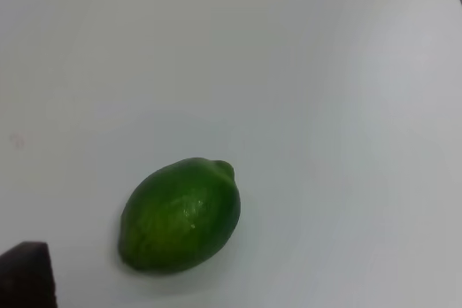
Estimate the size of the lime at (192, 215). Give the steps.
Real size ≈ 7.7 cm
Edges: (121, 215), (239, 215)
Apparent size = 239 - 121 = 118 px
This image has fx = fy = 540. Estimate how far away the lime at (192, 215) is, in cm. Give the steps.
Distance = focal length × real size / apparent size = 540 × 7.7 / 118 = 35.2 cm
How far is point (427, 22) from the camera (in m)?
0.513
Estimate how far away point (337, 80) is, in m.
0.474
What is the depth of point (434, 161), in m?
0.430
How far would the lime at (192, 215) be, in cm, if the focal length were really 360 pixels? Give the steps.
Distance = focal length × real size / apparent size = 360 × 7.7 / 118 = 23.5 cm
